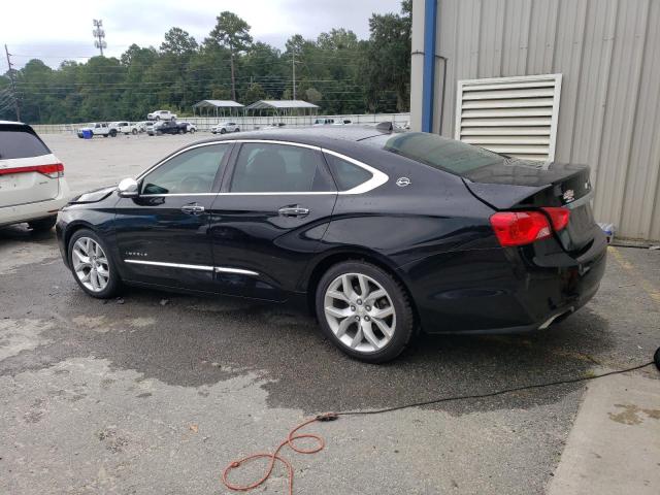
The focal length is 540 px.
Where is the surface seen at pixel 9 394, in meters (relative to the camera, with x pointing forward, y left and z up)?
(3.46, 2.06, -0.94)

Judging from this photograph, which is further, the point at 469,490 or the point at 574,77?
the point at 574,77

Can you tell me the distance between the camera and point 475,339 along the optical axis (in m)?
4.01

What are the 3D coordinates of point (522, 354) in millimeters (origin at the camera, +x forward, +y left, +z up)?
(3732, -1332, -739)

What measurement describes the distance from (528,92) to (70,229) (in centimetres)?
567

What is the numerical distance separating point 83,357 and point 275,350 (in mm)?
1423

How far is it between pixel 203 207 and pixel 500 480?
9.43ft

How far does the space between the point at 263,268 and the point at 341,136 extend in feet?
3.70

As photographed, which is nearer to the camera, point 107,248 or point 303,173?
point 303,173

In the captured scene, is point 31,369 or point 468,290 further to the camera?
point 31,369

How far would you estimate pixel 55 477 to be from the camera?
264 cm

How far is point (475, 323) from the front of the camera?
10.7 ft

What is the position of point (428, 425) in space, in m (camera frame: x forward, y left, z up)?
(2.96, -0.54, -0.98)

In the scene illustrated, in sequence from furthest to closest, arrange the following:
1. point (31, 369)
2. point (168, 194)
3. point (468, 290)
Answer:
point (168, 194) > point (31, 369) > point (468, 290)

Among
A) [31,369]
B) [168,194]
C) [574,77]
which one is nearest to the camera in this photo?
[31,369]

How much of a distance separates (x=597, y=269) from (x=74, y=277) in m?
4.75

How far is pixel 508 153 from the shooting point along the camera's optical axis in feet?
24.1

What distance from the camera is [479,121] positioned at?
747cm

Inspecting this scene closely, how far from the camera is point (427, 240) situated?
3264mm

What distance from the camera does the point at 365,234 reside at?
11.3ft

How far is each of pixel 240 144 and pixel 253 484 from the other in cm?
262

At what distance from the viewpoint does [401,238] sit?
3.34m

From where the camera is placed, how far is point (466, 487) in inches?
96.9
